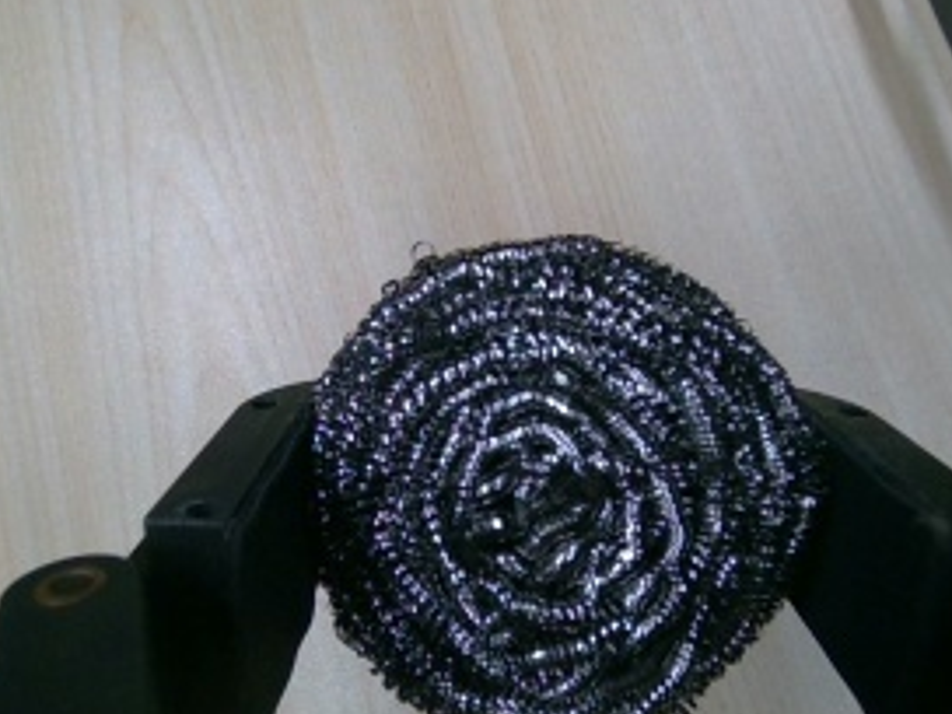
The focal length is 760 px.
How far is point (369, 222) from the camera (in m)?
0.161
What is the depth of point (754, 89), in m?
0.157
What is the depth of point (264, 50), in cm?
16.7
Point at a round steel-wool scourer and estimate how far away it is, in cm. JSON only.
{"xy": [568, 442], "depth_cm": 6.7}
